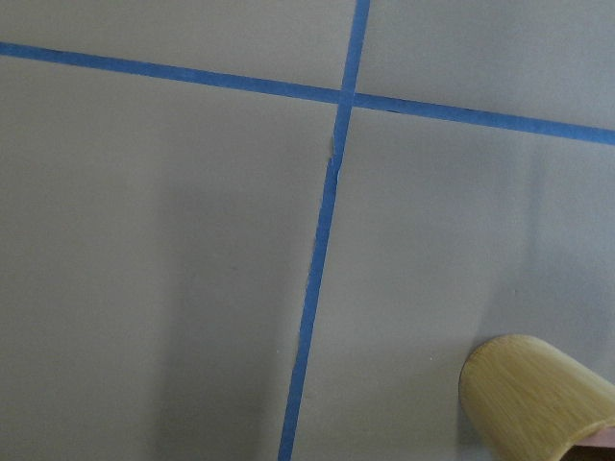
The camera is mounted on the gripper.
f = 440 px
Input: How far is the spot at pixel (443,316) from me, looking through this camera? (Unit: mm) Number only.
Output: 330
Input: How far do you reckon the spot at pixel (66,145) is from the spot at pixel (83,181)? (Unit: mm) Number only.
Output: 31
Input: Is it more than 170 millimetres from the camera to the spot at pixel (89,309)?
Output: yes
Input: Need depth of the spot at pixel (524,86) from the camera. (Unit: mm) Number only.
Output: 319
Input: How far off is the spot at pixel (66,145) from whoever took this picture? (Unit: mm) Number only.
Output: 345
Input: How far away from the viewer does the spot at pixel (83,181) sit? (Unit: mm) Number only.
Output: 346
